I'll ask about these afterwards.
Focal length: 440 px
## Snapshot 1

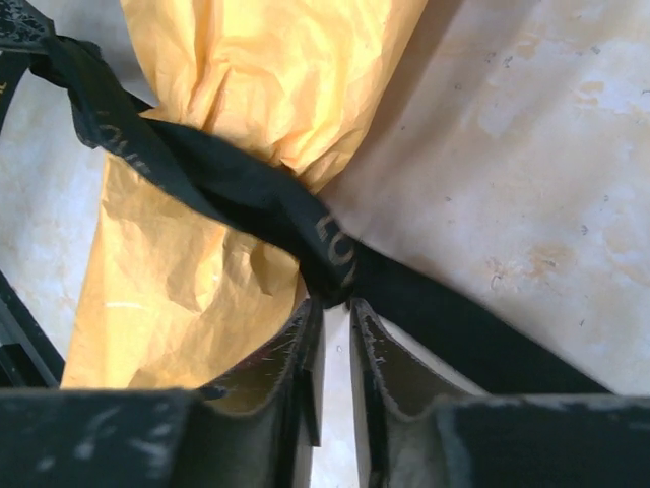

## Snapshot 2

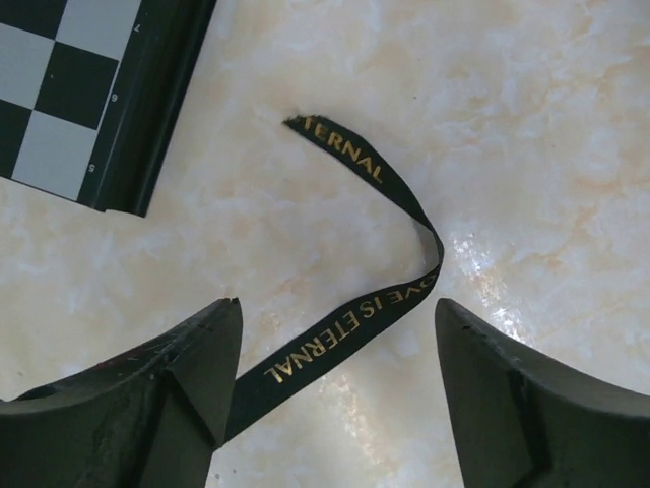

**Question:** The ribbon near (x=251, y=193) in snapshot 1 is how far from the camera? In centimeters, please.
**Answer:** 14.9 centimeters

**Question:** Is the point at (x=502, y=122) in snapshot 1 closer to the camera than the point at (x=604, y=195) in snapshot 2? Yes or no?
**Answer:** yes

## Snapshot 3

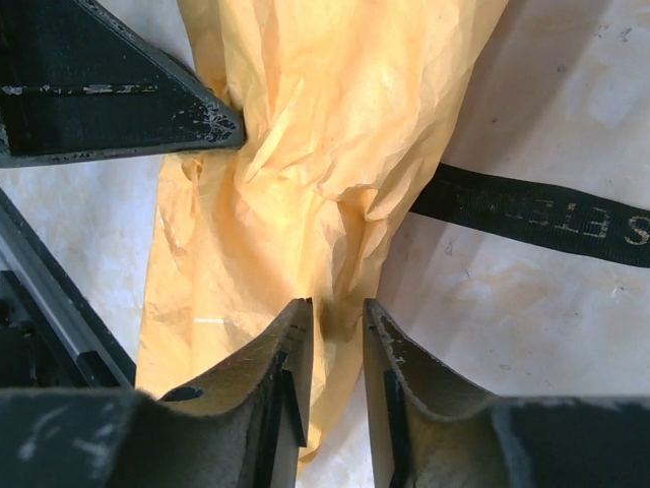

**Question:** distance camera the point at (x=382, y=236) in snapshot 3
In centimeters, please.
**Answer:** 15.0 centimeters

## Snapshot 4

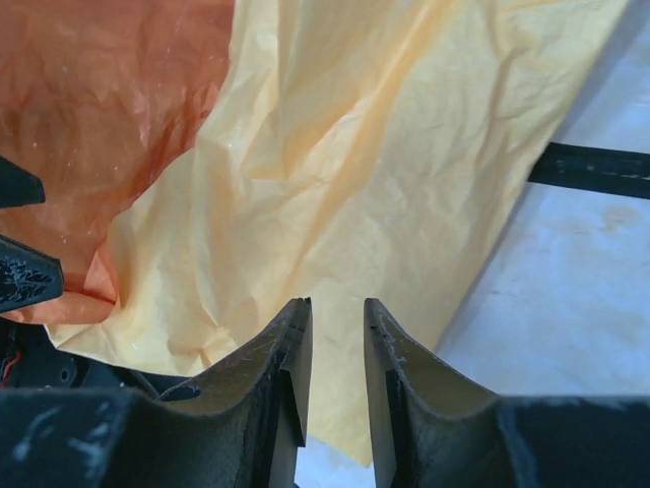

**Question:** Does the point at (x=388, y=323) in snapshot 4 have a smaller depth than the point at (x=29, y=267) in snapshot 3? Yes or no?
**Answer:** yes

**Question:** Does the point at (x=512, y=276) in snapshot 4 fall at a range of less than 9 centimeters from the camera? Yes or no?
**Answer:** no

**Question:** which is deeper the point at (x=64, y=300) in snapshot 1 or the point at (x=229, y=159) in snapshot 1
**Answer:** the point at (x=64, y=300) in snapshot 1

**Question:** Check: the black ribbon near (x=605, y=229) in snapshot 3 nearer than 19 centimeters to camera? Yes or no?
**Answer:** yes

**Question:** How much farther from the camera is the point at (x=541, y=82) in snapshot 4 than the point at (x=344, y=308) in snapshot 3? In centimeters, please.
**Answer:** 2.8 centimeters

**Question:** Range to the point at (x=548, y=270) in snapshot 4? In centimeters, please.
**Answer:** 20.1 centimeters

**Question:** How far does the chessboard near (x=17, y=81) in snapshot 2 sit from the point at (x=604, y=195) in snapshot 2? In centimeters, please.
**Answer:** 30.0 centimeters

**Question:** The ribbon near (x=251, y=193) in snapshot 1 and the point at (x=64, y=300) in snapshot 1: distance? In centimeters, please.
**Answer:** 22.0 centimeters

